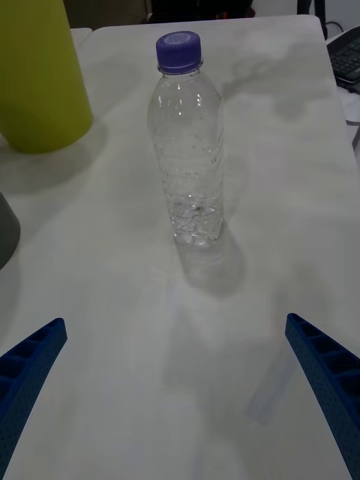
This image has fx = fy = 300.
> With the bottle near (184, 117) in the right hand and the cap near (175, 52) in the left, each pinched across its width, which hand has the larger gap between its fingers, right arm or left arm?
right arm
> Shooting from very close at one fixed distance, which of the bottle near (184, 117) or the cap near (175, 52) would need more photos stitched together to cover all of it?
the bottle
